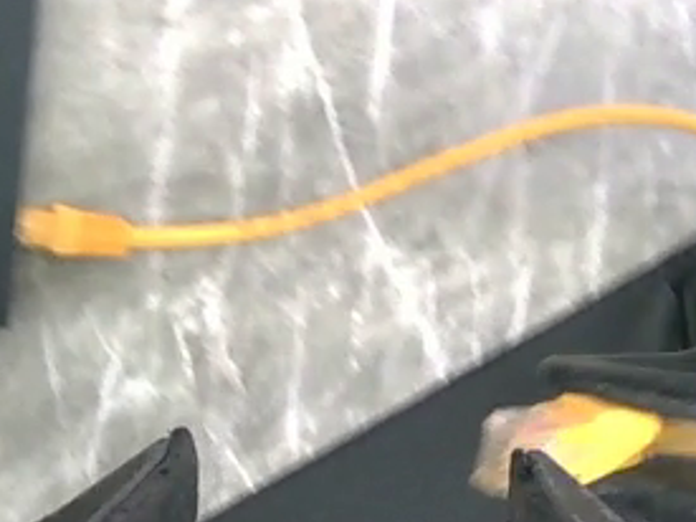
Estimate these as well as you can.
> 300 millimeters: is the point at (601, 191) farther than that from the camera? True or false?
true
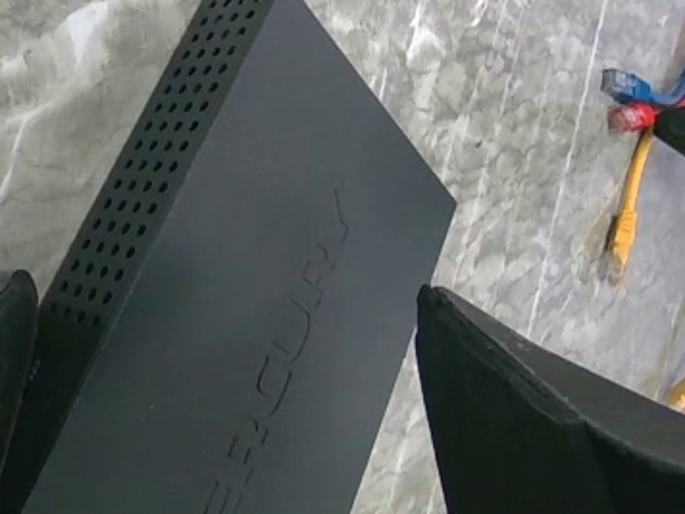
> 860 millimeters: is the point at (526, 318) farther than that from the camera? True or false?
false
